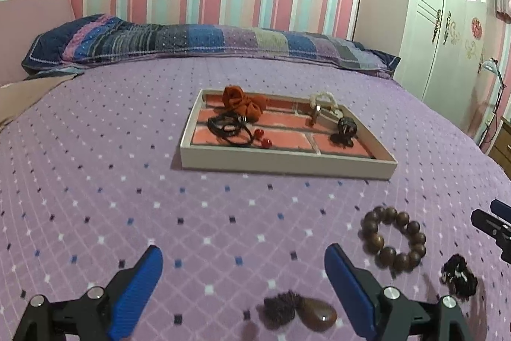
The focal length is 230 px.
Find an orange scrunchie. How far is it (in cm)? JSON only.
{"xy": [236, 99], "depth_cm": 41.0}
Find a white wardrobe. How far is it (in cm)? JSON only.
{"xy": [400, 15], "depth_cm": 93.3}
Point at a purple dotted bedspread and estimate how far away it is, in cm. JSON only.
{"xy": [83, 183], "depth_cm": 25.0}
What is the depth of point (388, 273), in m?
0.19
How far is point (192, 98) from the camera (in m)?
0.50
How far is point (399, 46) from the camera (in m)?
1.04
